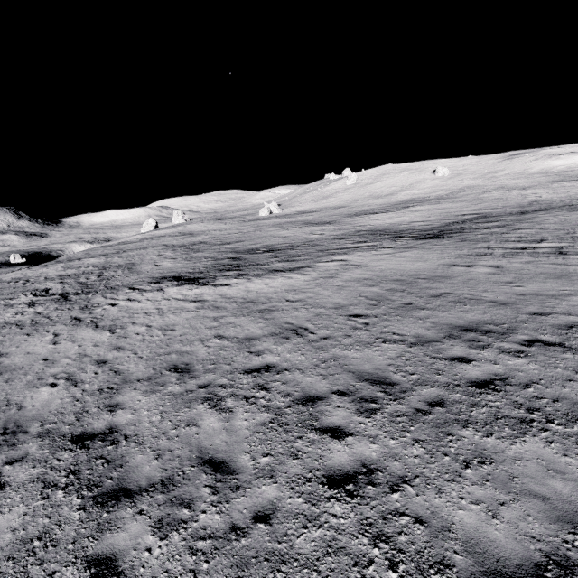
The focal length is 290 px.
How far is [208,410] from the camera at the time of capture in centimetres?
702

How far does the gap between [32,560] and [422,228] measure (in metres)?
31.3

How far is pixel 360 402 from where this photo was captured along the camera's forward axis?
6.59m

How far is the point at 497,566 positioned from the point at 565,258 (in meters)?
16.2

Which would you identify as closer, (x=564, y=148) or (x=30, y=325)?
(x=30, y=325)

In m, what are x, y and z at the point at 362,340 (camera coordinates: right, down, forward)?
(2.35, 1.66, 9.23)

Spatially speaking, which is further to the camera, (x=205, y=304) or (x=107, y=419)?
(x=205, y=304)

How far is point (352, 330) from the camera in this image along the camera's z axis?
10031 mm

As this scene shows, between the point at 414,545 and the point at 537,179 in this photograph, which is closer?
the point at 414,545

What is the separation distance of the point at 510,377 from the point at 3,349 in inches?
729

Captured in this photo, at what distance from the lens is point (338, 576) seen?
12.0 feet

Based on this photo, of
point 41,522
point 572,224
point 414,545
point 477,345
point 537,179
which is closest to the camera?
point 414,545

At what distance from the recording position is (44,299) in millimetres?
20516

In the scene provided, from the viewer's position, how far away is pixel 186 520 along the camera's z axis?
4.57m

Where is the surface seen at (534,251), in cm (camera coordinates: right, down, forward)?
(1369, -209, 1614)

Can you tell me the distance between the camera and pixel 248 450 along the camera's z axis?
5.73 metres

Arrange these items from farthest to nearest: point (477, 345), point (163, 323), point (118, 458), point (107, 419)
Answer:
point (163, 323), point (477, 345), point (107, 419), point (118, 458)

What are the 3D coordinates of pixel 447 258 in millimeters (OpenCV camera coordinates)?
(9375, -1790, 17094)

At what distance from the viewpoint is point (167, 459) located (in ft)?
19.0

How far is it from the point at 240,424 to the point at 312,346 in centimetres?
360

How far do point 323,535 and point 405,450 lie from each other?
2.06 metres

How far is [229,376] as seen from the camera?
8.32 m

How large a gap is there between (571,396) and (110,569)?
8710mm
